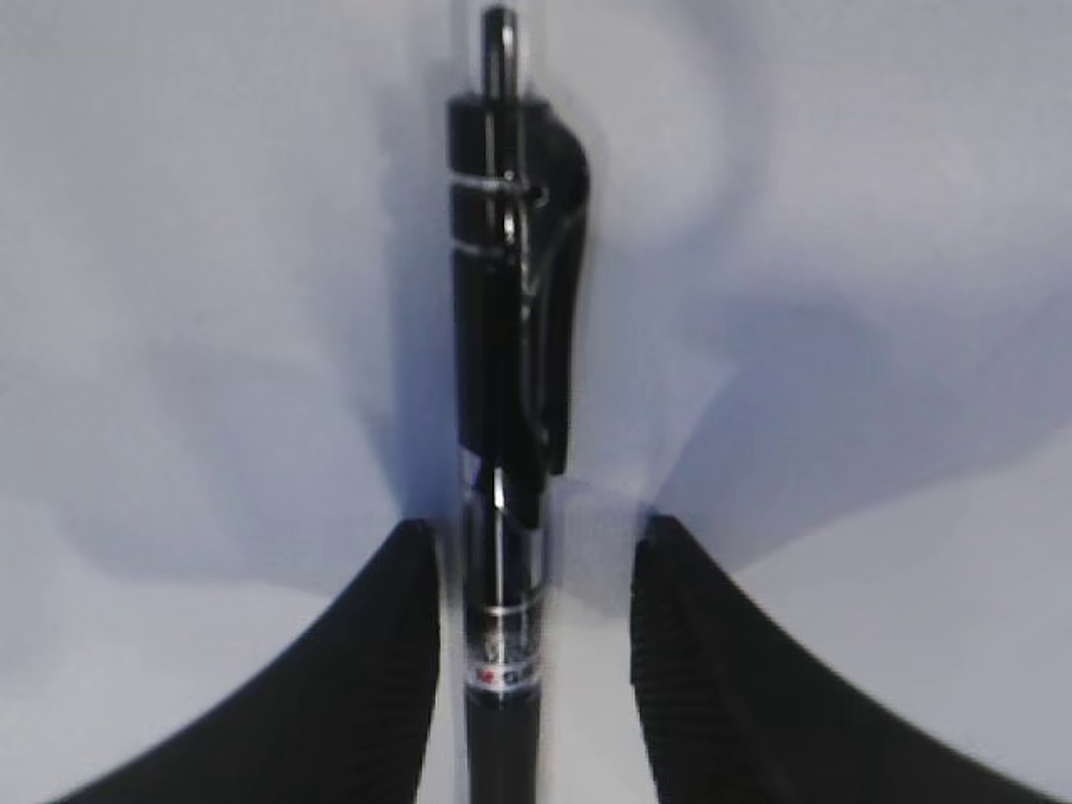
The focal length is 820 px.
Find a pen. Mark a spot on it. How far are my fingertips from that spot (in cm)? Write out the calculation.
Where the fingertips would meet: pixel (531, 542), depth ≈ 12.1 cm
Pen: pixel (520, 191), depth ≈ 9.3 cm
Ahead = object depth - fingertip depth = 9.3 - 12.1 = -2.8 cm
Right of the fingertips ≈ -0.1 cm
Down from the fingertips ≈ -4.6 cm
Straight-line distance = √(ahead² + right² + down²) = √((-2.8)² + (-0.1)² + (-4.6)²) = 5.4 cm
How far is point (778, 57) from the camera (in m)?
0.092
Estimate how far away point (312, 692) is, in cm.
7.6
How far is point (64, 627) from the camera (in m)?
0.132
